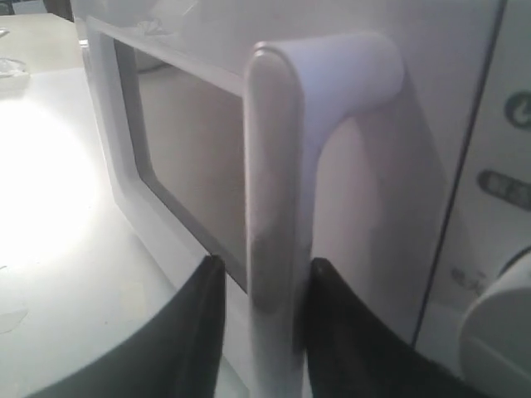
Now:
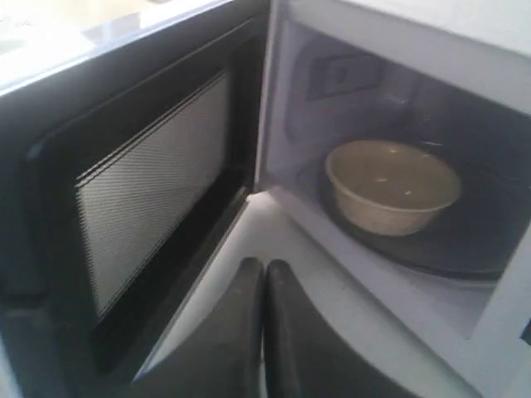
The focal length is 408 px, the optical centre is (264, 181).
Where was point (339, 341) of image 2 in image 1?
on the gripper
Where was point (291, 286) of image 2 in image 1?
on the gripper
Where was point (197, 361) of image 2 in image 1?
on the gripper
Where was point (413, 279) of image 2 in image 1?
hidden
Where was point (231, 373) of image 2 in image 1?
on the gripper
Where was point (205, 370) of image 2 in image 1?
on the gripper
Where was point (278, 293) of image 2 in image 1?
on the gripper
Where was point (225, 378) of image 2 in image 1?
on the gripper
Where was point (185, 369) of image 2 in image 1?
on the gripper
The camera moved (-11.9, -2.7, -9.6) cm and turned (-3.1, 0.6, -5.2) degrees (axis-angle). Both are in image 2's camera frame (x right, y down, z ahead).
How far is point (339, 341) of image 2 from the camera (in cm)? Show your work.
In image 1: it moves with the camera, so can't triangulate
Depth by eye ≈ 7.8 cm
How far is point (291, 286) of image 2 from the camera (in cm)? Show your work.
In image 1: it moves with the camera, so can't triangulate
Depth by eye ≈ 9.9 cm
